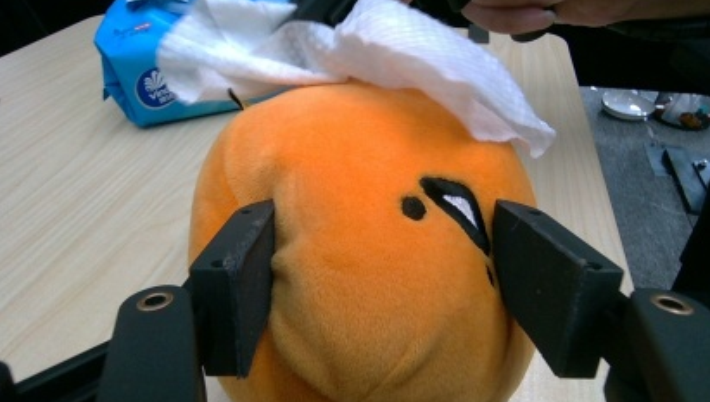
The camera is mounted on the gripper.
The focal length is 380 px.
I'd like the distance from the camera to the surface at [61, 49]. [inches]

The depth is 16.7 inches.

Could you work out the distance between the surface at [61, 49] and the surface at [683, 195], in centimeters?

They're about 144.6 centimeters apart.

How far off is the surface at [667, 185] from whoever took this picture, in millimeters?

The camera is 1120 millimeters from the surface at [667, 185].

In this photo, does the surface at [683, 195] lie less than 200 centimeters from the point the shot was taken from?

Yes.

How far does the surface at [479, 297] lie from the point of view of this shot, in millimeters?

The camera is 85 millimeters from the surface at [479, 297].

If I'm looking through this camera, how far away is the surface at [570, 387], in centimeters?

Depth: 14.2 centimeters.

